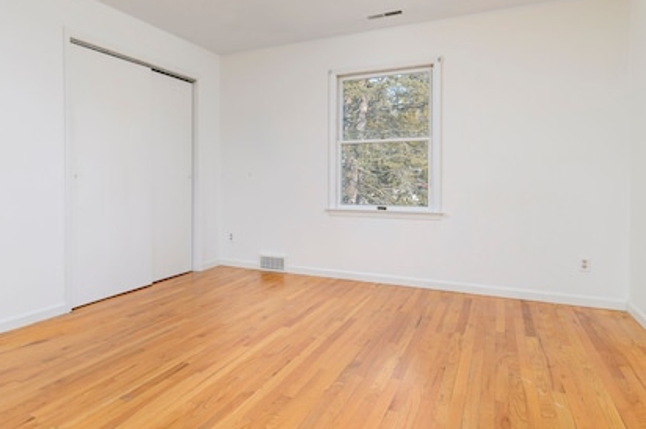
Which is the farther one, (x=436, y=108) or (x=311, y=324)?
(x=436, y=108)

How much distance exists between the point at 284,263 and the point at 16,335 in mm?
2909

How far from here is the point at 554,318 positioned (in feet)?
12.3

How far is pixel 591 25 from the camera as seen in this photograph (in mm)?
3951

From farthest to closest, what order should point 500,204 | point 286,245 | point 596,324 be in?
point 286,245, point 500,204, point 596,324

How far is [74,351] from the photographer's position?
252cm

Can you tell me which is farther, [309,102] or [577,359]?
[309,102]

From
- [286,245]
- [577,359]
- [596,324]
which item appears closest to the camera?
[577,359]

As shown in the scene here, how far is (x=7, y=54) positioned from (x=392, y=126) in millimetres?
3629

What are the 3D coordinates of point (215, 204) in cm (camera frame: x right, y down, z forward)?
(-141, -14, 523)

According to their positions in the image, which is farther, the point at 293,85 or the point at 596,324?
the point at 293,85

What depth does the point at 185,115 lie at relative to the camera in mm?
4754

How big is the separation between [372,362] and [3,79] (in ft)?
10.5

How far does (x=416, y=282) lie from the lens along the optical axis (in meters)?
4.56

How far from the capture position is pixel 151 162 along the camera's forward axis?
4186mm

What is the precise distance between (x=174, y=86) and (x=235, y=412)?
3748mm

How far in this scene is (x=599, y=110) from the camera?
4.00 m

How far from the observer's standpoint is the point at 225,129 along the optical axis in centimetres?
522

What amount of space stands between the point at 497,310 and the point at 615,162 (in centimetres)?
163

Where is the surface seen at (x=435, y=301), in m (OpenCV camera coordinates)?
(0.98, 0.78, 4.10)

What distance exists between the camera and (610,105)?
3979 millimetres

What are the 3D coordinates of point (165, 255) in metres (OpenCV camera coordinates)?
(-1.80, 0.47, 4.52)

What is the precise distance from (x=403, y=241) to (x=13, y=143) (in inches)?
146
